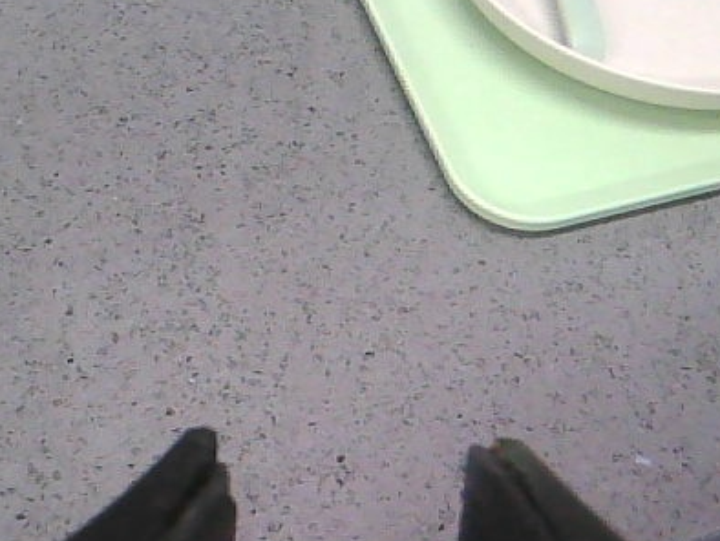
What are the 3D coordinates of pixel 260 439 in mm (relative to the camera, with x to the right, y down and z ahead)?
(-34, 57, 301)

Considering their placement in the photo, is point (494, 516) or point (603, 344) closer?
point (494, 516)

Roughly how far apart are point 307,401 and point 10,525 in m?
0.101

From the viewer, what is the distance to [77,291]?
0.327 metres

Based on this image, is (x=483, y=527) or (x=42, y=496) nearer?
(x=483, y=527)

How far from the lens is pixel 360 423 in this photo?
307 millimetres

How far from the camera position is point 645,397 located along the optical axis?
32.1 centimetres

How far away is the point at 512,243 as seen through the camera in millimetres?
354

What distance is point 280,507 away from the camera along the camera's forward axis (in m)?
0.289

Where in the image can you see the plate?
(638, 64)

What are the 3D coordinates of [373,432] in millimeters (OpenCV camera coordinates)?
(5, 55, 306)

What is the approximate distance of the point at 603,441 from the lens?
0.310m

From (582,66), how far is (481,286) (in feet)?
0.345

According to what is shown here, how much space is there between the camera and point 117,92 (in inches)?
15.03

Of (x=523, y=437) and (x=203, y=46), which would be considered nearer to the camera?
(x=523, y=437)

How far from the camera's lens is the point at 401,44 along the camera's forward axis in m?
0.404

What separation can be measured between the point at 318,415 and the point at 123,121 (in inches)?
6.06
